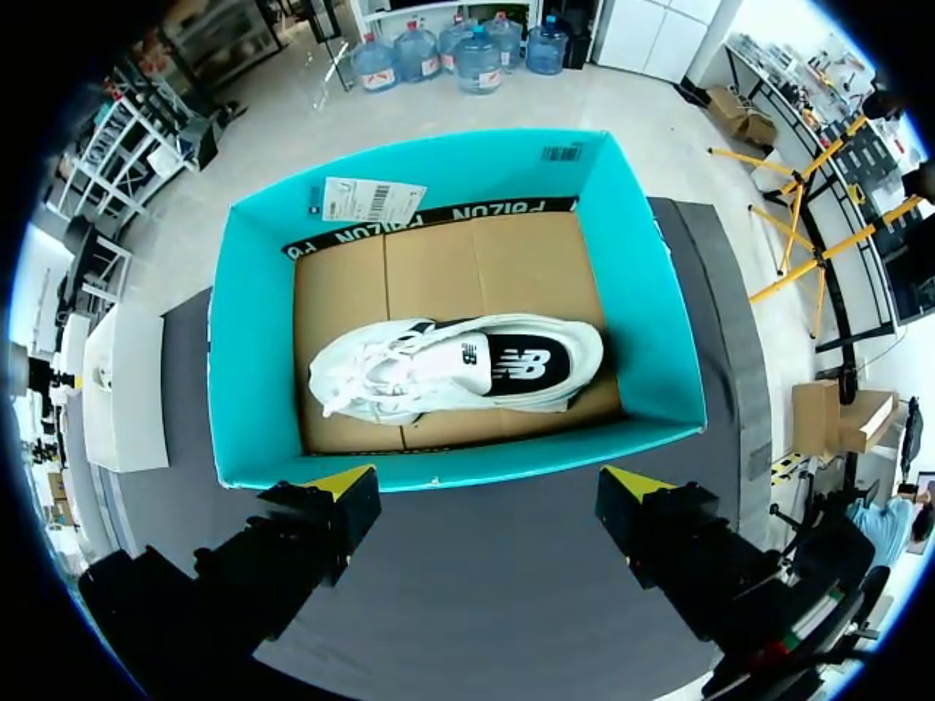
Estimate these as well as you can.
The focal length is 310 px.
Edge to edge, how wide is the white sneaker?
7 cm.
How far are the teal shoebox at column 439, row 165 and the white paper tag at column 374, row 197 from each other?
8 cm.
